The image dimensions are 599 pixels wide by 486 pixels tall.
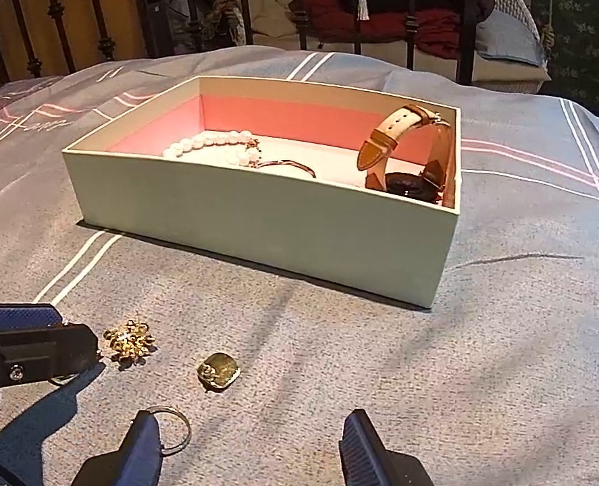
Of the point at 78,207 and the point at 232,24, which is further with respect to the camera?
the point at 232,24

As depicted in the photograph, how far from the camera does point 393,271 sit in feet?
0.550

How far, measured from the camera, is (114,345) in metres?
0.147

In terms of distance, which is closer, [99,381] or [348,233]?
[99,381]

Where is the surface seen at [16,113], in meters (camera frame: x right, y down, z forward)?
(-0.373, -0.196, 0.455)

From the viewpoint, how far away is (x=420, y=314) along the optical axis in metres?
0.166

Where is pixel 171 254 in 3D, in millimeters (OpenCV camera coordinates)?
(-62, 5, 197)

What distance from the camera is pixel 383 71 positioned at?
1.513ft

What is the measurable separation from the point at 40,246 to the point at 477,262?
0.234 metres

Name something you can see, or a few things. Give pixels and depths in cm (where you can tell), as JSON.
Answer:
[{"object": "box", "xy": [269, 226], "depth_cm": 17.7}, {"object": "silver ring", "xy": [176, 418]}]

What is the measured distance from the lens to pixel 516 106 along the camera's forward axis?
0.380m

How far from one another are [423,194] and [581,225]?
0.360ft

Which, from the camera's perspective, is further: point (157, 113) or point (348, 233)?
point (157, 113)

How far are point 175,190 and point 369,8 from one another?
53.40 inches

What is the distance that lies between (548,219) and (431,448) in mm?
176

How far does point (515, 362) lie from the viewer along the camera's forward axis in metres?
0.140

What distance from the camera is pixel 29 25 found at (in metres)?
0.776

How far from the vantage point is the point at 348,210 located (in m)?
0.160
